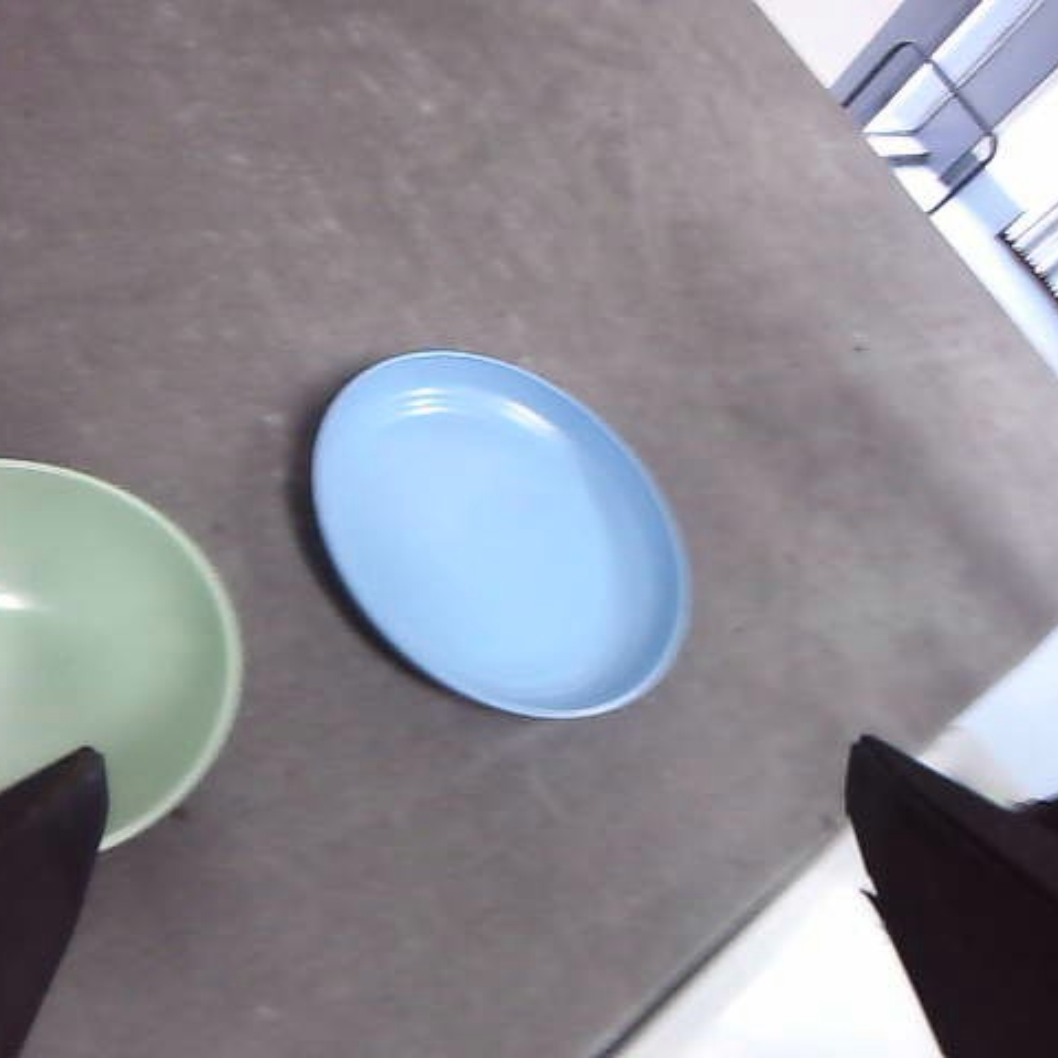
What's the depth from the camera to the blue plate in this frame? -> 49.6 centimeters
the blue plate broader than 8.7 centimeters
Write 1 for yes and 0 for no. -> 1
